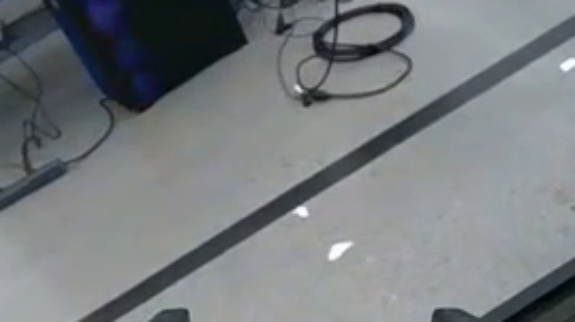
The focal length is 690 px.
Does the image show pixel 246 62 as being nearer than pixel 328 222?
No

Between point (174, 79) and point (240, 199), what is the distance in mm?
714

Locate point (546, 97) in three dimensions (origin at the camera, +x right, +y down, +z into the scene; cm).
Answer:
(59.2, -14.3, 164.4)

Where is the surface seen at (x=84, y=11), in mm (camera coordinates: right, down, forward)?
(-610, -444, 2094)

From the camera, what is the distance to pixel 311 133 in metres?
1.867

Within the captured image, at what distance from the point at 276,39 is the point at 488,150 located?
37.80 inches

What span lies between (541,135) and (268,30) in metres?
1.105

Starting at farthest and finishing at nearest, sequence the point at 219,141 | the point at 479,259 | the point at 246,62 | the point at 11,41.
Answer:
the point at 11,41 > the point at 246,62 > the point at 219,141 > the point at 479,259

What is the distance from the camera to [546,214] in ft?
4.538

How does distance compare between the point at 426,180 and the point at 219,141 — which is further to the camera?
the point at 219,141

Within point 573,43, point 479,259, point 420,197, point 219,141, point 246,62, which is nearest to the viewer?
point 479,259

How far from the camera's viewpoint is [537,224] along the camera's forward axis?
4.498 feet

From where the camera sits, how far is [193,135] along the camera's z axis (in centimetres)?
206.9

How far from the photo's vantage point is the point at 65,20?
2112mm

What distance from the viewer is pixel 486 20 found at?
196.6 cm

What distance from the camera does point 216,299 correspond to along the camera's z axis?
1.526 metres

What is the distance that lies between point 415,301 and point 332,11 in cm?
124.4

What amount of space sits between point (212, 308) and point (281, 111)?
68.3cm

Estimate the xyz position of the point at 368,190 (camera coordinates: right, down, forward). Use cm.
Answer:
(18.6, 7.3, 162.1)

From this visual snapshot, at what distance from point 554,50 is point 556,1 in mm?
222

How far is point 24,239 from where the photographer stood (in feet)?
6.506

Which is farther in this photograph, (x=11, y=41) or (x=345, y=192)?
(x=11, y=41)

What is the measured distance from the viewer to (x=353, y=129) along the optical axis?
1.817 meters
